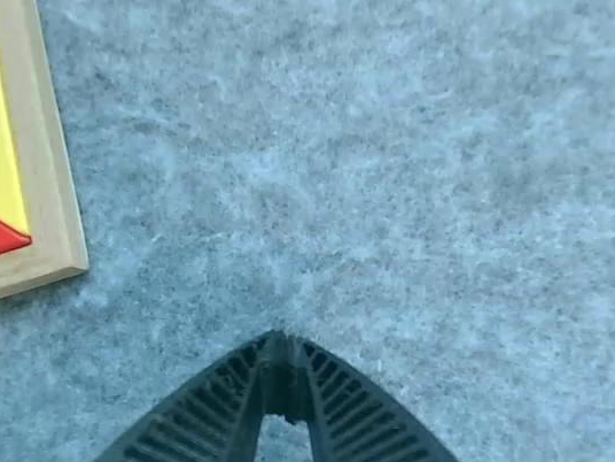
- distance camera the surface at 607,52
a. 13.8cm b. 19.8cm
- a
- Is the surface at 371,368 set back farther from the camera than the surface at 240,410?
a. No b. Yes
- b
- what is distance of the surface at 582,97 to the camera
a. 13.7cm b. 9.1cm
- a
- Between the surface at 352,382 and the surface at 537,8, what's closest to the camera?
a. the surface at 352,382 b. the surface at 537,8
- a
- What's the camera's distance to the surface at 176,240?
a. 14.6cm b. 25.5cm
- a
